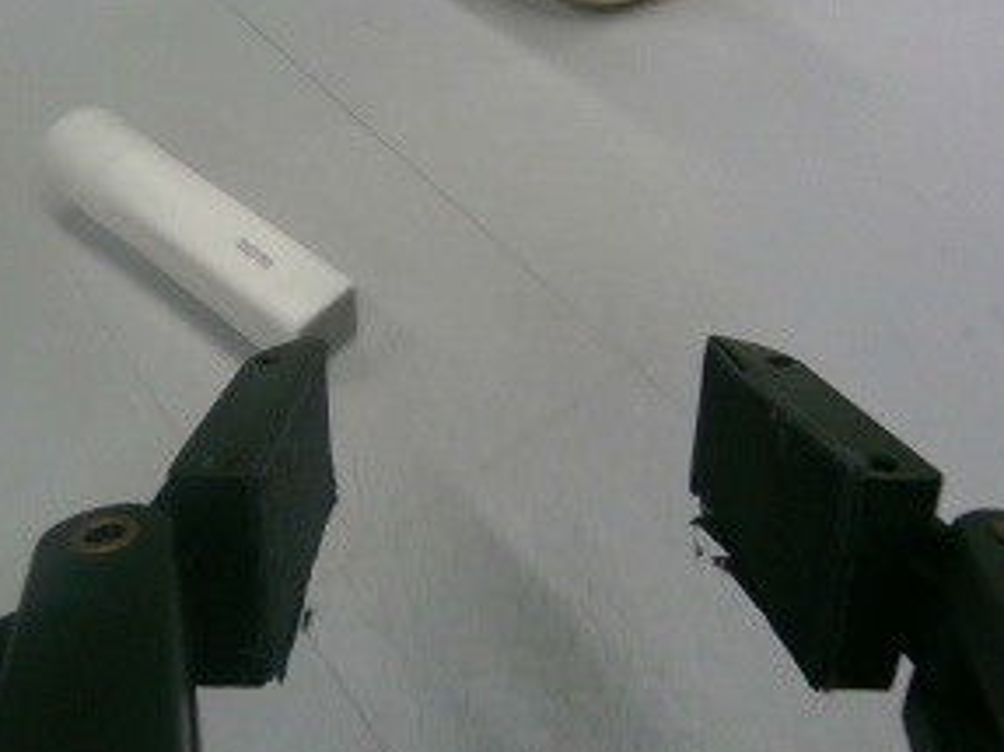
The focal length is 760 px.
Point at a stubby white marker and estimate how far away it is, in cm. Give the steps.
Location: (253, 274)
Edge pixels: (170, 276), (226, 195)
Size in the image = √((226 - 170)² + (276 - 195)²) = 98 px
Actual size ≈ 2.2 cm
Distance = focal length · actual size / size in the image = 760 · 2.2 / 98 = 17.1 cm
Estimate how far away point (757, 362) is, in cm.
9.0
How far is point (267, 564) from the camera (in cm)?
7.0
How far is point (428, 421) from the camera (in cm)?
16.6
